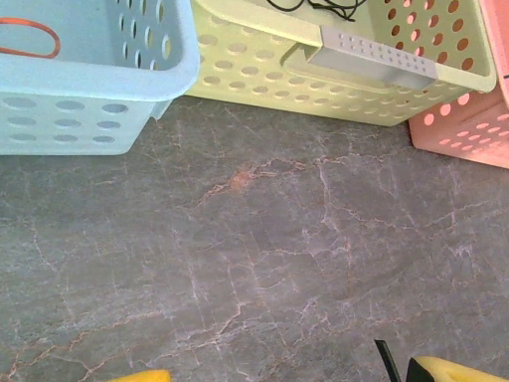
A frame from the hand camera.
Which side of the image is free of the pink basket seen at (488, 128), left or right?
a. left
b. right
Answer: a. left
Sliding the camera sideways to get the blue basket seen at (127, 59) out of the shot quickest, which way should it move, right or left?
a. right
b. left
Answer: a. right
